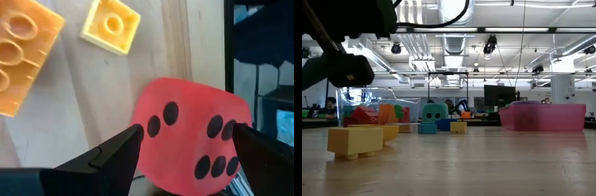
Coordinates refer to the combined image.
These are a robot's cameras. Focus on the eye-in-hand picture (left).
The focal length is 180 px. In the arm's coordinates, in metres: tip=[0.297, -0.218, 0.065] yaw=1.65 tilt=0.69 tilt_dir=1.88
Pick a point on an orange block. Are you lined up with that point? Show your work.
Orange block: at (18, 51)
Going straight down, the gripper lands at: (174, 124)
Gap right in the image ≈ -0.077 m
Gap up in the image ≈ 0.047 m
Image right, in the arm's axes = (cos(yaw), sin(yaw)) = (cos(1.65), sin(1.65)) = (-0.079, 0.997)
Image up, in the arm's axes = (-sin(yaw), cos(yaw)) = (-0.997, -0.079)
Move = gap right · image right + gap up · image up = -0.077 · (-0.079, 0.997) + 0.047 · (-0.997, -0.079) = (-0.041, -0.080) m
New position = tip + move = (0.297, -0.218) + (-0.041, -0.080) = (0.256, -0.298) m
Distance to move = √((-0.041)² + (-0.080)²) = 0.090 m
Lined up (within 0.02 m)? 0.090 ≥ 0.02, so no
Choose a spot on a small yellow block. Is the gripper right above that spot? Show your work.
Small yellow block: at (110, 25)
Going straight down, the gripper lands at: (174, 124)
Gap right in the image ≈ -0.024 m
Gap up in the image ≈ 0.067 m
Image right, in the arm's axes = (cos(yaw), sin(yaw)) = (cos(1.65), sin(1.65)) = (-0.079, 0.997)
Image up, in the arm's axes = (-sin(yaw), cos(yaw)) = (-0.997, -0.079)
Move = gap right · image right + gap up · image up = -0.024 · (-0.079, 0.997) + 0.067 · (-0.997, -0.079) = (-0.065, -0.029) m
New position = tip + move = (0.297, -0.218) + (-0.065, -0.029) = (0.232, -0.247) m
Distance to move = √((-0.065)² + (-0.029)²) = 0.071 m
Lined up (within 0.02 m)? 0.071 ≥ 0.02, so no
